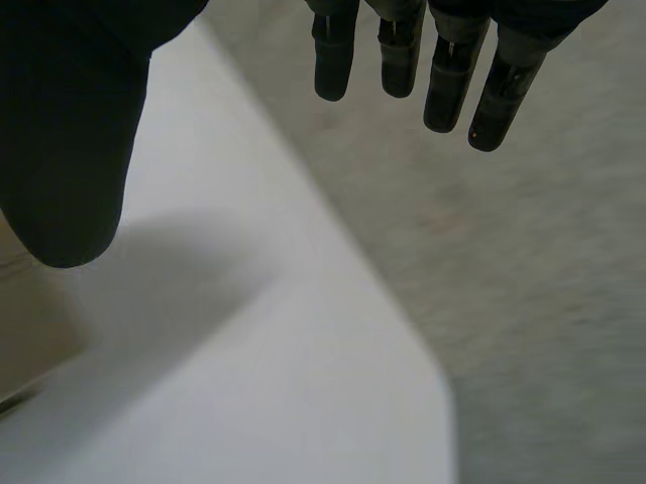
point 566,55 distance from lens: 18.6 in
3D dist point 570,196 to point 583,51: 6.8 in
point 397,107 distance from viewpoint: 21.5 in
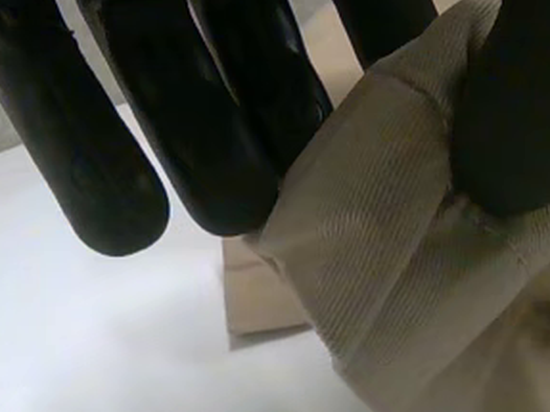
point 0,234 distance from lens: 17.0 in
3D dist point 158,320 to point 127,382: 1.4 in
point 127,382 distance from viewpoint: 9.6 in
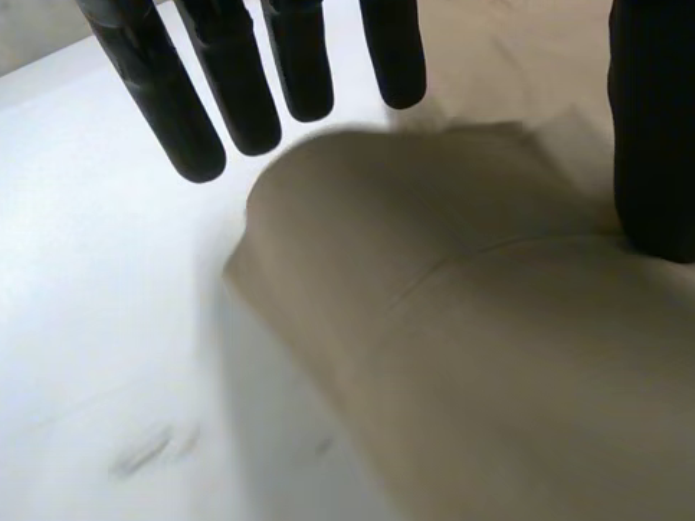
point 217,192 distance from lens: 9.9 in
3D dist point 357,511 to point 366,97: 7.7 in
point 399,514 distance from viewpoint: 4.7 in
